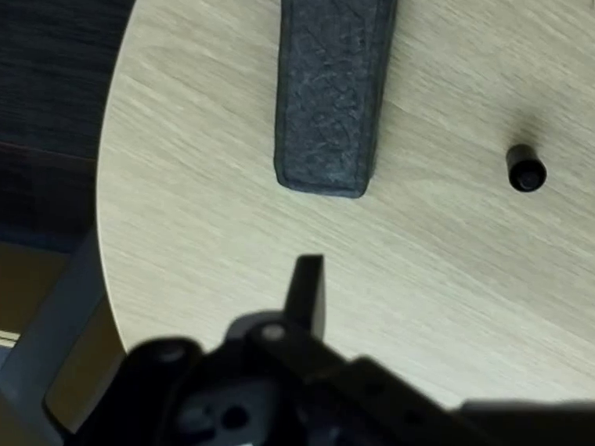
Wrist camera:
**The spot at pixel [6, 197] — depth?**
Roughly 1259 mm from the viewpoint.

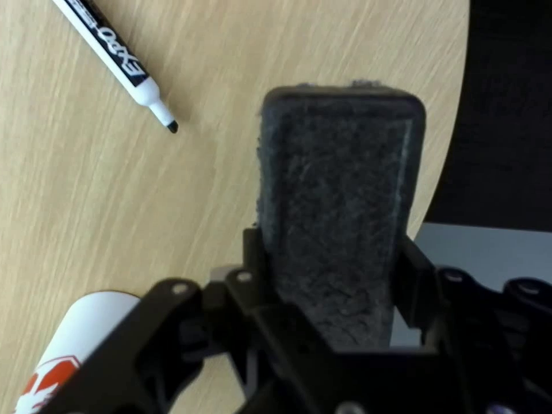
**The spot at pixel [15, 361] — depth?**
Roughly 377 mm from the viewpoint.

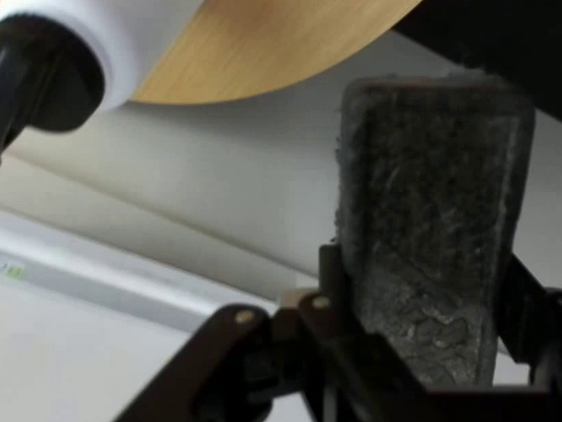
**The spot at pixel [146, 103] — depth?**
Roughly 655 mm from the viewpoint.

